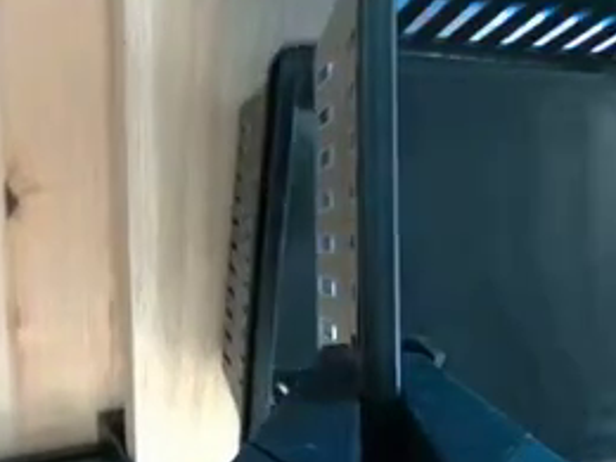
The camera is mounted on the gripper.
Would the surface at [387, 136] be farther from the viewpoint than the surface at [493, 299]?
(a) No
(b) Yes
(a)

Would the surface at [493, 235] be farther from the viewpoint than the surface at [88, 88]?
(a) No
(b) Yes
(a)

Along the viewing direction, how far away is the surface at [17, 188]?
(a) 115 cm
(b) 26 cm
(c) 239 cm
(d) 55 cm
(b)

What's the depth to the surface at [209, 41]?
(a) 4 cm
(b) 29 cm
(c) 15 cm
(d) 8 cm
(b)

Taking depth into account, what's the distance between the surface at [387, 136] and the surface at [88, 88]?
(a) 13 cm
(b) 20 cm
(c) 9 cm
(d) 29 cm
(b)

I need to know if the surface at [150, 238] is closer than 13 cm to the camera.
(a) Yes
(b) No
(b)

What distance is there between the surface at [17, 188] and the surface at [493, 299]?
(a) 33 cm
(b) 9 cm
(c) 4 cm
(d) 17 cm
(d)

